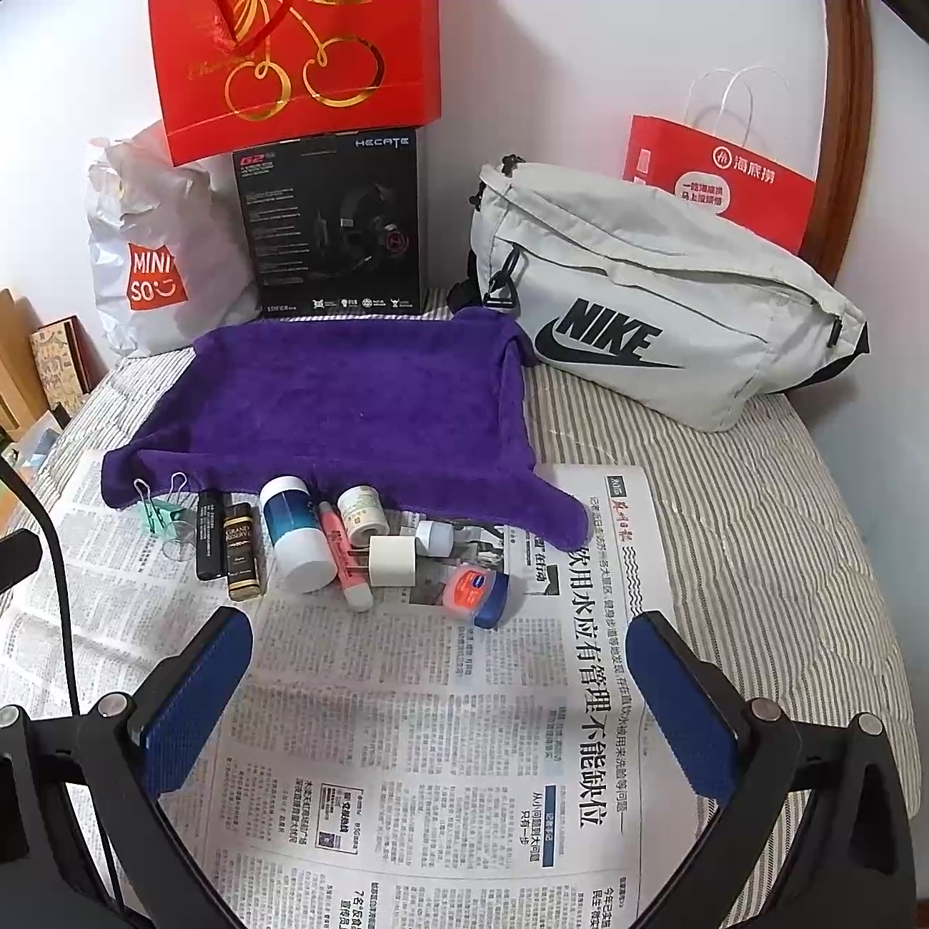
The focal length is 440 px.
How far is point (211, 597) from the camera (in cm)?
26.7
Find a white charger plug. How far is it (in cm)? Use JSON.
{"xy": [391, 562], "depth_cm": 26.0}
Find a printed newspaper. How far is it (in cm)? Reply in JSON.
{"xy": [430, 749], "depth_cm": 20.4}
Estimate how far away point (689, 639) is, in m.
0.243
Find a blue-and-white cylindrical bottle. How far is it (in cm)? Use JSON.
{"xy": [292, 533], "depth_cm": 26.2}
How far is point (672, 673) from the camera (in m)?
0.081
